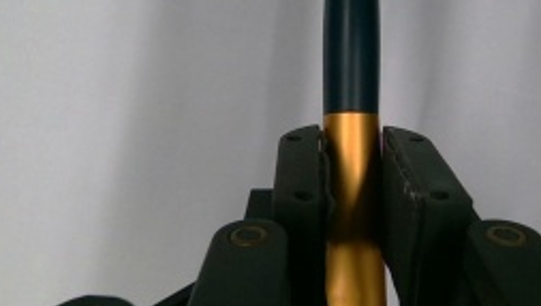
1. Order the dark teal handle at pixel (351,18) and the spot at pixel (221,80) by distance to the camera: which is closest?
The dark teal handle at pixel (351,18)
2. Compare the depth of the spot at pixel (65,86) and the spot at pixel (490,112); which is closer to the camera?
The spot at pixel (490,112)
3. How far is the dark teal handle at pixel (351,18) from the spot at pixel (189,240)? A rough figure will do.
Around 119mm
